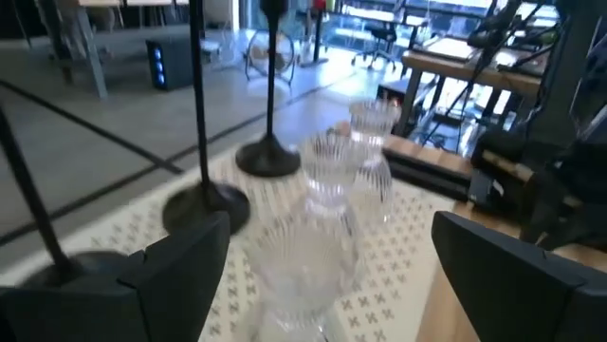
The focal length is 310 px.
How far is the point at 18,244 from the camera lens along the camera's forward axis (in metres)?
1.446

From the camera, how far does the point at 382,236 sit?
25.2 centimetres

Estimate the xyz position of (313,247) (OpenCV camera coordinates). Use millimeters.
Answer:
(5, 48, 204)

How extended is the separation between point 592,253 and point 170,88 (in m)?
3.473

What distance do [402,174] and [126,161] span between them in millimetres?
2062

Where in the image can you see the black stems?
(197, 104)

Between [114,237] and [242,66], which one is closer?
[114,237]

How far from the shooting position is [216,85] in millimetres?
3570

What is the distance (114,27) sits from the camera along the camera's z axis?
114.49 inches

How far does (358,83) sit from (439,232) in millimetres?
4041

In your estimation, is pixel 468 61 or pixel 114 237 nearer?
pixel 114 237

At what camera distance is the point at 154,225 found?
0.246 metres

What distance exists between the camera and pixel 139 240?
23.2cm

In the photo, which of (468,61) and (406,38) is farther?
(406,38)

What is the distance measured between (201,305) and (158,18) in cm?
379.5

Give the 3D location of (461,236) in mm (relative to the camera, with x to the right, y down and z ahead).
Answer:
(45, 18, 89)

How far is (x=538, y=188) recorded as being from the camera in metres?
0.287

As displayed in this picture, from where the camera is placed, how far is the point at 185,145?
2.342 m
